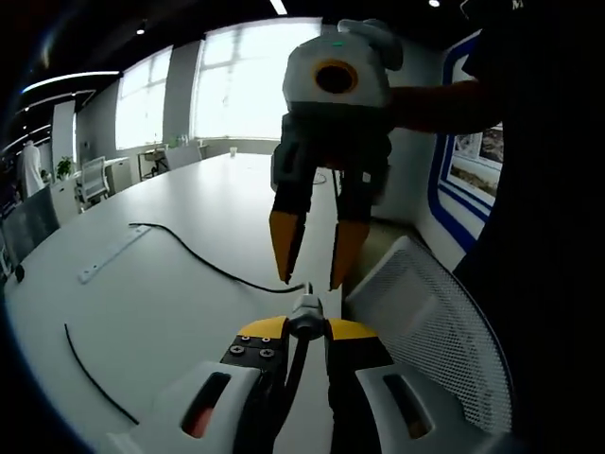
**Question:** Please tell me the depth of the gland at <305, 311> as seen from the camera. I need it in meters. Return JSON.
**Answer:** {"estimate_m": 0.11}

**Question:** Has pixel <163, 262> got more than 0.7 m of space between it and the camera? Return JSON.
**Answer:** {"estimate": false}

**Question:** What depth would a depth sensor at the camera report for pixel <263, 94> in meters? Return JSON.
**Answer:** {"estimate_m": 2.12}

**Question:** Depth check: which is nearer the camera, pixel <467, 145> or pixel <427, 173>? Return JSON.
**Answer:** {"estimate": "pixel <467, 145>"}

